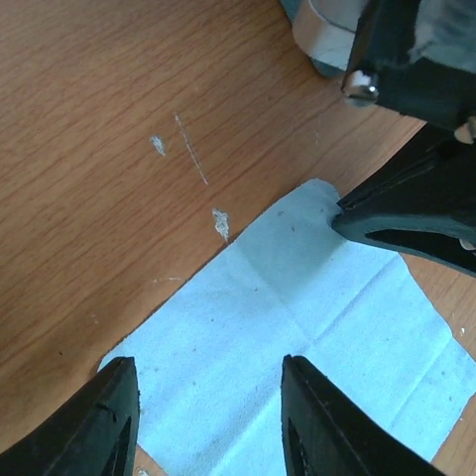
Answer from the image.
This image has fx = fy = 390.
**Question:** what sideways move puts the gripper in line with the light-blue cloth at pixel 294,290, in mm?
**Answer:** Right 35 millimetres.

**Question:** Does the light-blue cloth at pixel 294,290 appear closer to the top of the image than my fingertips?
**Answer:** Yes.

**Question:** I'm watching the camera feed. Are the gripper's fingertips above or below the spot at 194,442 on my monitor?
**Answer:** Above.

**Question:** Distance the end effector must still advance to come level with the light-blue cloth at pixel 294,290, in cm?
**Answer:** 6.5 centimetres.

